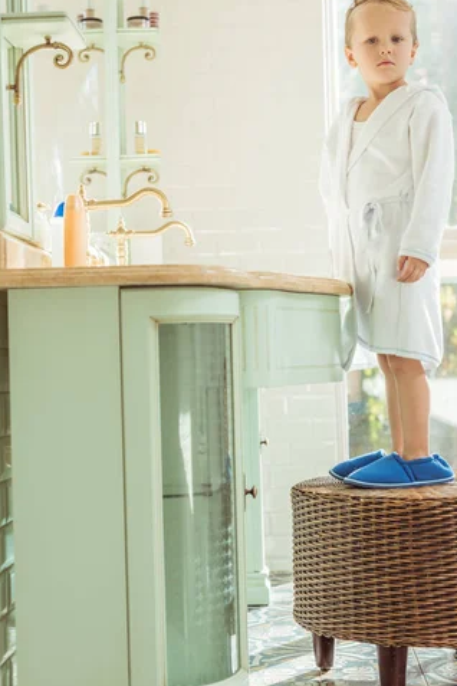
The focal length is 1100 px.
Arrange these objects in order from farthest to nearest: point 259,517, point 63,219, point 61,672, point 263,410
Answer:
point 263,410
point 259,517
point 63,219
point 61,672

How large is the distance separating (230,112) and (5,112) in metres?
1.76

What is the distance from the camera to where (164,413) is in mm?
1851

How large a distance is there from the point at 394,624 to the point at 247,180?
6.16 ft

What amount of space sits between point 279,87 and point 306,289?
178 centimetres

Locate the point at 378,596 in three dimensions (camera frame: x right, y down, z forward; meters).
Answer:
(0.30, 0.51, 2.21)

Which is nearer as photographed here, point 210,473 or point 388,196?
point 210,473

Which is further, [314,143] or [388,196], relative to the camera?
[314,143]

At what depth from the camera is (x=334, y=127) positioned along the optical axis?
2.61m

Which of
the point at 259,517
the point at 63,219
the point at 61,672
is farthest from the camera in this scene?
the point at 259,517

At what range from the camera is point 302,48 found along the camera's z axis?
12.1 feet

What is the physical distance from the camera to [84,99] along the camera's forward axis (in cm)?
286

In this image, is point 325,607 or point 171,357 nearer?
point 171,357

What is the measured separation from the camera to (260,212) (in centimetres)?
367

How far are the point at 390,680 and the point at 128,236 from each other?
1330 millimetres

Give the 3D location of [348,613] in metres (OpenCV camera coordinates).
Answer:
(0.25, 0.55, 2.26)

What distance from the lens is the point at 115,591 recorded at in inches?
71.8

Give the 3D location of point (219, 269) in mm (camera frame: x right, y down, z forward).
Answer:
(-16, -123, 1844)

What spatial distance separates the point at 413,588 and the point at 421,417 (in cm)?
37

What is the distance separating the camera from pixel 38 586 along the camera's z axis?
183 cm

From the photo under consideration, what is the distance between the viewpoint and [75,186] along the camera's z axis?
2764 millimetres

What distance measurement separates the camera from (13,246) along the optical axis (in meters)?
1.95

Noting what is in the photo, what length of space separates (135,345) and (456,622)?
0.90 m
